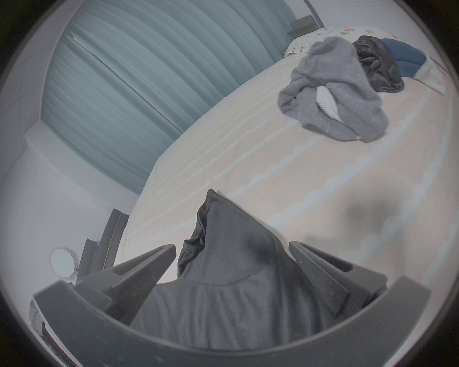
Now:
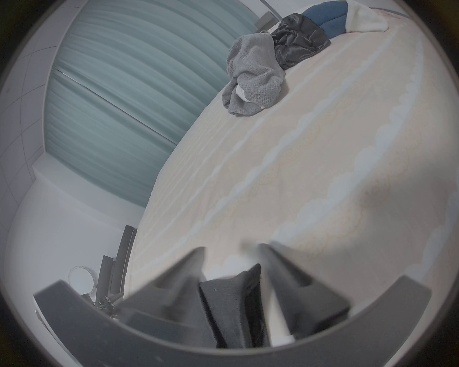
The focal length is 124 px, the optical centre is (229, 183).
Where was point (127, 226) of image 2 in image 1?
[114, 210]
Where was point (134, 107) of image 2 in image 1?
[143, 83]
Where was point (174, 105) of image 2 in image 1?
[187, 89]
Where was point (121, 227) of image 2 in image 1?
[109, 210]
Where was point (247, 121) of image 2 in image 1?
[335, 146]
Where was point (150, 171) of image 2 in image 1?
[148, 157]
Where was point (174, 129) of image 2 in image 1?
[182, 115]
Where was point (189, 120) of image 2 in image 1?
[200, 109]
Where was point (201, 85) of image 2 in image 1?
[222, 74]
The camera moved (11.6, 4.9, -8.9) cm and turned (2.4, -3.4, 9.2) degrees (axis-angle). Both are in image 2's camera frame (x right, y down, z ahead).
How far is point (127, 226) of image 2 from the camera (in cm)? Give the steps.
In image 1: (114, 210)
Lens distortion: too large to triangulate
Depth ≈ 166.2 cm
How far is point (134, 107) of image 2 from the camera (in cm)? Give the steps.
In image 1: (143, 83)
Lens distortion: too large to triangulate
Depth ≈ 104.3 cm
